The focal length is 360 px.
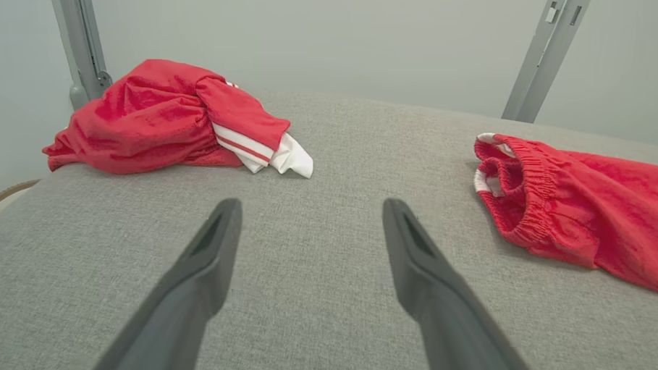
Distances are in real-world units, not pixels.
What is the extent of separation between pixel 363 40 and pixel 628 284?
2.125 feet

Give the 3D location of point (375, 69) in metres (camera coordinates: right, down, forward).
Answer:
(0.101, -0.255, 0.796)

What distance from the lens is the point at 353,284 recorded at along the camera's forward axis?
23.4 centimetres

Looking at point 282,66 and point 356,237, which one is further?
point 282,66

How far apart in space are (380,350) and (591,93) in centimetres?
82.9

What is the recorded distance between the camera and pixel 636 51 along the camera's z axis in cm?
72.7

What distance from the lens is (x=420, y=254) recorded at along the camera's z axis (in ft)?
0.280

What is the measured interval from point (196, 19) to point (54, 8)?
0.905 feet

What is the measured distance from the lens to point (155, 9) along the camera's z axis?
763mm

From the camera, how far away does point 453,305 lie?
0.072 m

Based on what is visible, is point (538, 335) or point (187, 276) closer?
point (187, 276)

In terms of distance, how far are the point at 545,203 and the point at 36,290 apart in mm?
349

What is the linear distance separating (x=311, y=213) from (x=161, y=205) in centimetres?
12.0

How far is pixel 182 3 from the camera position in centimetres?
75.4

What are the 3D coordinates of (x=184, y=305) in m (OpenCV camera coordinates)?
(-0.029, 0.024, 0.068)

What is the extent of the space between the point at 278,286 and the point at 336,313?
0.041 meters

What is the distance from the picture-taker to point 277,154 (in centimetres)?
32.2

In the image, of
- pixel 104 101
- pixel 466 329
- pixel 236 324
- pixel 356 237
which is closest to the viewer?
pixel 466 329

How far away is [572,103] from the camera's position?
795mm

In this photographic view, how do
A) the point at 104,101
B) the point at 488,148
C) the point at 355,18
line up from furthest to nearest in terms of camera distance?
1. the point at 355,18
2. the point at 488,148
3. the point at 104,101

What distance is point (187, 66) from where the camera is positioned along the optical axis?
331 millimetres

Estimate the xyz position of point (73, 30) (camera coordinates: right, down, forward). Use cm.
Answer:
(-54.6, -33.2, 70.9)
